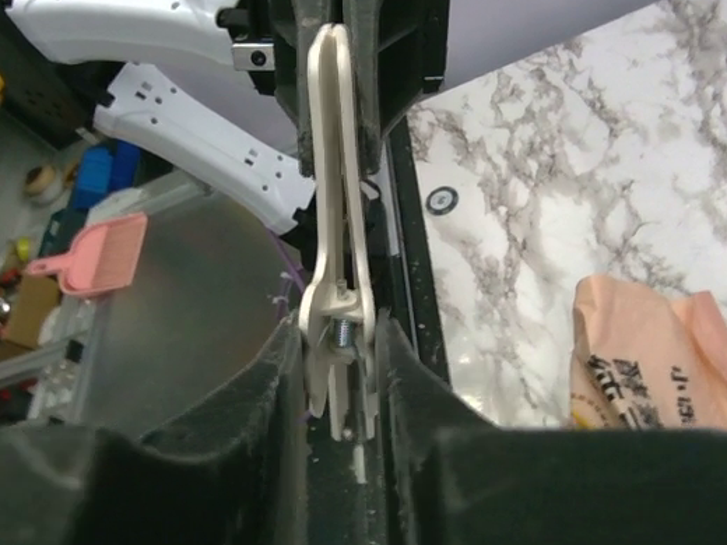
Operator: I want to know how far the point at column 517, row 193 is from the clip seen at column 333, row 169. (in cm)
Robot: 50.5 centimetres
Operator: So how far away from us is the clip seen at column 333, row 169 in this picture (cm)?
Robot: 13.6 centimetres
Operator: Find the distance between the point at column 267, row 173 and the camera. (in cm)
Robot: 50.5 centimetres
Operator: Looking from the camera, how much further away is the point at column 52, row 69 than the point at column 654, row 308 (cm)?
Robot: 6.4 centimetres
Operator: What distance separates the point at column 601, row 280 from the camera (cm)?
Robot: 32.4 centimetres
